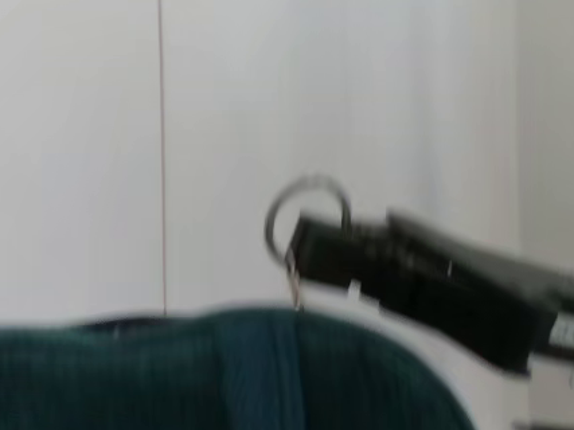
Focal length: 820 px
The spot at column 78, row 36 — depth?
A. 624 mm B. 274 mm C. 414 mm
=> A
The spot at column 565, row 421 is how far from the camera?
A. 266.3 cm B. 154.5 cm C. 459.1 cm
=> B
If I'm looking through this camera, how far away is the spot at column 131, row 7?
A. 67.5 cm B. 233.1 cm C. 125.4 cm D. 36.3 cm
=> A
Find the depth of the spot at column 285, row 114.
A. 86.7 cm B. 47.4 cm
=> A
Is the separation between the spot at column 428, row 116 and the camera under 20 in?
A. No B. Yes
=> A
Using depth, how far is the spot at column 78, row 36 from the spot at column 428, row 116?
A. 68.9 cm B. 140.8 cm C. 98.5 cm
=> A
